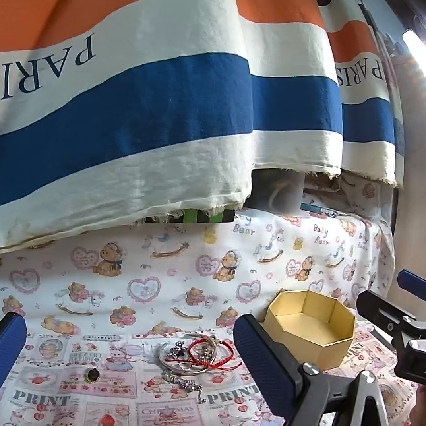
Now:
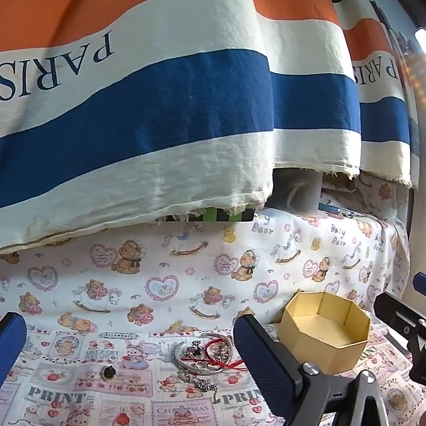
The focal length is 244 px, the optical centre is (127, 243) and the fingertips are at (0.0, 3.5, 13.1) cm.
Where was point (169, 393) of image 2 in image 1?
[154, 394]
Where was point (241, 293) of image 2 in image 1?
[224, 293]
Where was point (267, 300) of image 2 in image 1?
[250, 300]
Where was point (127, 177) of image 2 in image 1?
[107, 180]
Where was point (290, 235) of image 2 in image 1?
[272, 235]
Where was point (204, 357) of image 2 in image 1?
[187, 358]
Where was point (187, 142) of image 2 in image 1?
[167, 145]
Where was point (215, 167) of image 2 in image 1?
[194, 168]
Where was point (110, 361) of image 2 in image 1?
[93, 363]
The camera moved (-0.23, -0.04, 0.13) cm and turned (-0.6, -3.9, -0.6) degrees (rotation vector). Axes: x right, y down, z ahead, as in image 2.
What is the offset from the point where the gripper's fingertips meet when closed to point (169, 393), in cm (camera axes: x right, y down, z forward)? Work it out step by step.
In image 1: (154, 394)
Lens distortion: too large to triangulate
Depth by eye ≈ 18.8 cm
Right of the camera ≈ 3.8 cm
Down from the camera ≈ 13.5 cm
From the fingertips = (right, down, depth) - fingertips = (3.8, 13.5, 18.8) - (0.0, 3.5, 13.1) = (3.8, 10.0, 5.7) cm
Would the fingertips close on that exact spot? no
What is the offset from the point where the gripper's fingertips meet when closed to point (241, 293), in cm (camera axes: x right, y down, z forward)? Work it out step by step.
In image 1: (224, 293)
Lens distortion: too large to triangulate
Depth by eye ≈ 26.2 cm
Right of the camera ≈ 13.4 cm
Down from the camera ≈ 5.8 cm
From the fingertips = (right, down, depth) - fingertips = (13.4, 5.8, 26.2) - (0.0, 3.5, 13.1) = (13.4, 2.3, 13.1) cm
Would the fingertips close on that exact spot? no
